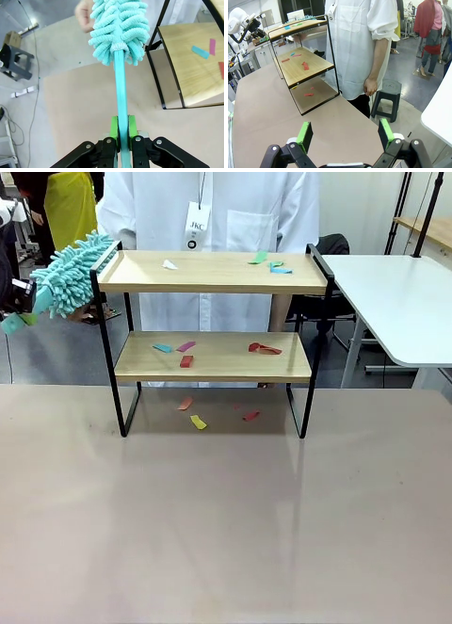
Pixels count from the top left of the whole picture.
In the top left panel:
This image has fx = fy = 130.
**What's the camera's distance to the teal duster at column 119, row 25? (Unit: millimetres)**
121 millimetres

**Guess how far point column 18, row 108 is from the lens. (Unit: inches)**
54.3 inches

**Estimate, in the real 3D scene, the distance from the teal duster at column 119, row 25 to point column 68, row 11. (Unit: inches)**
74.1 inches

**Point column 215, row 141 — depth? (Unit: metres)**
0.360 metres

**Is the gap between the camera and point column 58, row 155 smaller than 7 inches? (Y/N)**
N

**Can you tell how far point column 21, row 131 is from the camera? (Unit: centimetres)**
131.1 centimetres

